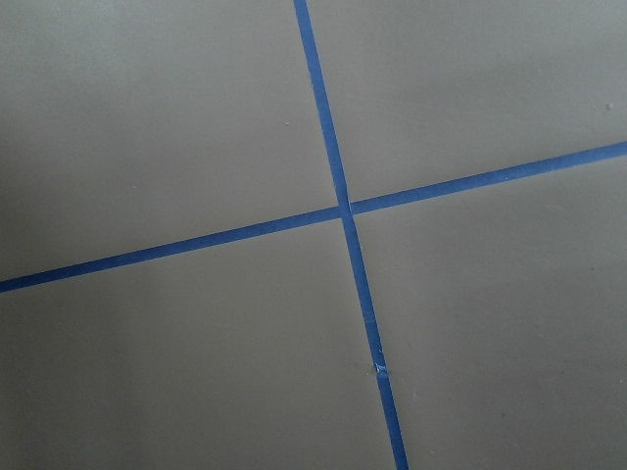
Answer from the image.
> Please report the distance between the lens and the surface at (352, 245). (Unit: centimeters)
About 37.2 centimeters
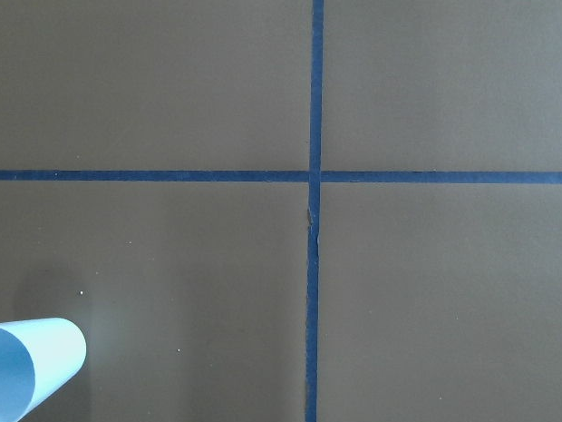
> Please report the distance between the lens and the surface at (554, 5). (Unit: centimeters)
About 35.9 centimeters
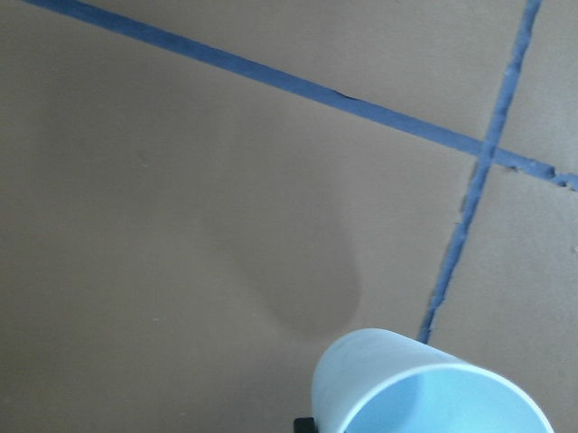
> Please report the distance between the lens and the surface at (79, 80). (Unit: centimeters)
About 20.4 centimeters
